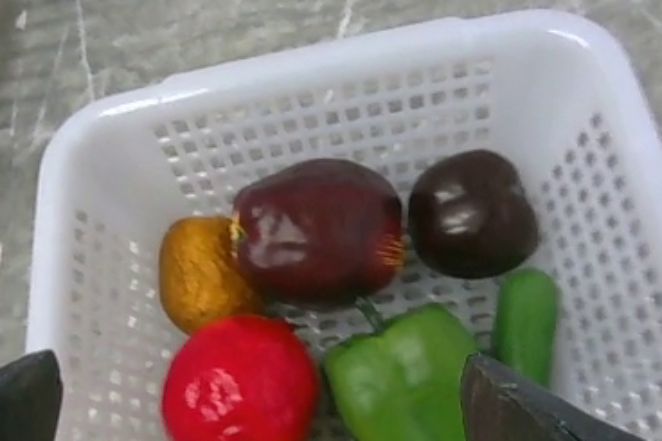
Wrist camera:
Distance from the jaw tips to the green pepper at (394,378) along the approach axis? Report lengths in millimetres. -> 84 mm
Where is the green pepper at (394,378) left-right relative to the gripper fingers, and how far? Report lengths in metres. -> right by 0.053 m
